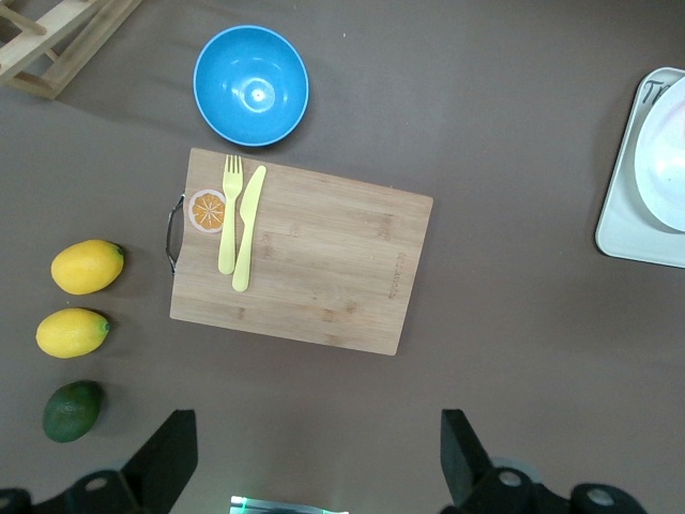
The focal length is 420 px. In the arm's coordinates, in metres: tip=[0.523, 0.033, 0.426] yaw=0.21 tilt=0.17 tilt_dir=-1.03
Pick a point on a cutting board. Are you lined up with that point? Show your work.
Cutting board: pixel (338, 241)
Going straight down, the gripper lands at: (321, 232)
Error right in the picture ≈ 0.024 m
Error up in the picture ≈ -0.013 m
Picture right, in the arm's axes = (cos(yaw), sin(yaw)) = (cos(0.21), sin(0.21)) = (0.978, 0.208)
Picture up, in the arm's axes = (-sin(yaw), cos(yaw)) = (-0.208, 0.978)
Move = error right × picture right + error up × picture up = 0.024 × (0.978, 0.208) + (-0.013) × (-0.208, 0.978) = (0.026, -0.008) m
Target = tip + move = (0.523, 0.033) + (0.026, -0.008) = (0.549, 0.025) m
Distance to move = √(0.026² + (-0.008)²) = 0.027 m
Lined up (within 0.02 m)? 0.027 ≥ 0.02, so no
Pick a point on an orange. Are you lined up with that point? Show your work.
Orange: pixel (208, 202)
Going straight down, the gripper lands at: (321, 232)
Error right in the picture ≈ -0.149 m
Error up in the picture ≈ 0.045 m
Picture right, in the arm's axes = (cos(yaw), sin(yaw)) = (cos(0.21), sin(0.21)) = (0.978, 0.208)
Picture up, in the arm's axes = (-sin(yaw), cos(yaw)) = (-0.208, 0.978)
Move = error right × picture right + error up × picture up = -0.149 × (0.978, 0.208) + 0.045 × (-0.208, 0.978) = (-0.155, 0.013) m
Target = tip + move = (0.523, 0.033) + (-0.155, 0.013) = (0.368, 0.046) m
Distance to move = √((-0.155)² + 0.013²) = 0.156 m
Lined up (within 0.02 m)? 0.156 ≥ 0.02, so no
